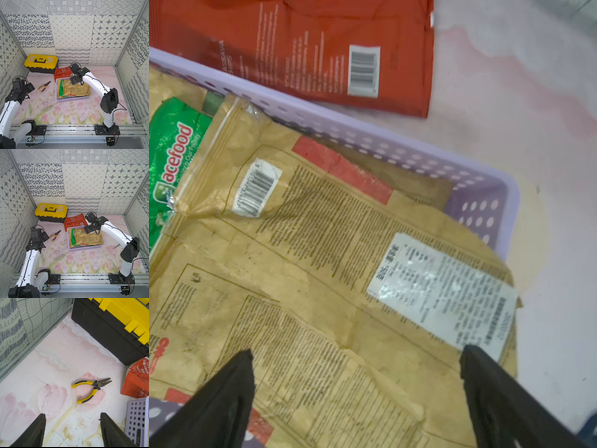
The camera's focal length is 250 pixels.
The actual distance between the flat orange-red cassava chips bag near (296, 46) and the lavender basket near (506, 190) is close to 24 cm.
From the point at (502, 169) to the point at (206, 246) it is 31 cm.
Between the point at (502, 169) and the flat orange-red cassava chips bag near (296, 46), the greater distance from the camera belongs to the point at (502, 169).
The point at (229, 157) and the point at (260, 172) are 3 cm apart.
